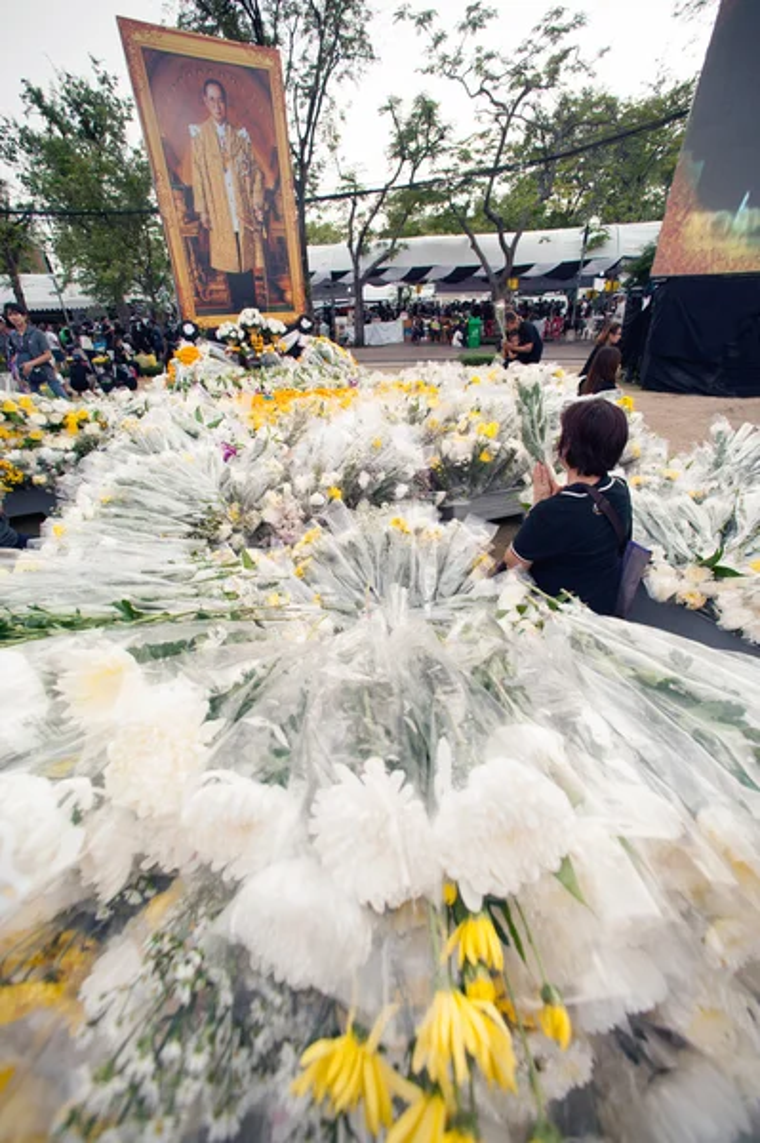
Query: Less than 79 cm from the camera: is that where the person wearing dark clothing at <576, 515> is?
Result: No
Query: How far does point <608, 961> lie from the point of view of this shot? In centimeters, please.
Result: 113.8 cm
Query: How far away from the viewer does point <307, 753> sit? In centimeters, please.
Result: 130.4 cm
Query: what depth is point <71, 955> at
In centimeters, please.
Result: 116.9 cm
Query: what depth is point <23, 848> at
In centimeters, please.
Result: 114.2 cm
